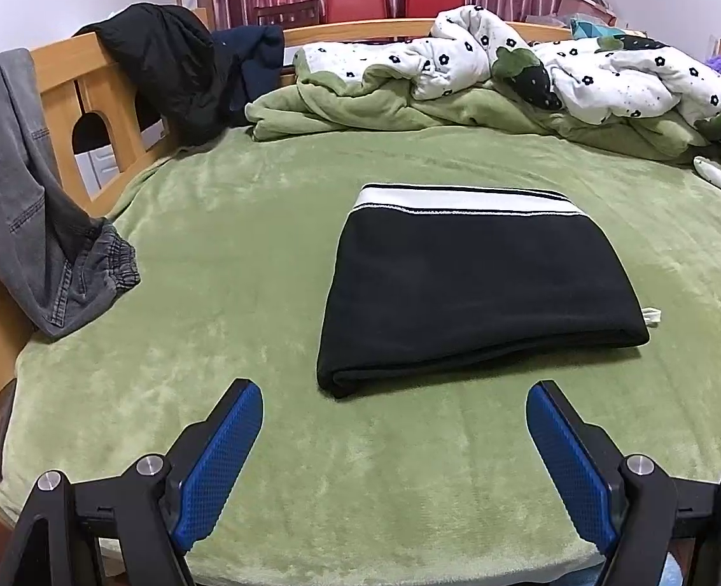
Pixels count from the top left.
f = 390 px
3D dist the crumpled flowered quilt located at <592, 86> to the green bed blanket located at <338, 475> ... 85.6 cm.
closer: the crumpled flowered quilt located at <592, 86> or the green bed blanket located at <338, 475> ... The green bed blanket.
depth reading for the spot at <270, 5> ... 190.3 cm.
depth to the spot at <683, 423> ... 25.7 cm.
the spot at <485, 56> distance from viewpoint ... 77.4 cm.
distance from camera to the spot at <373, 285> ... 39.7 cm.
the spot at <657, 321> camera range ... 34.8 cm.
true distance the spot at <424, 416> to the spot at <373, 285> ... 14.4 cm.
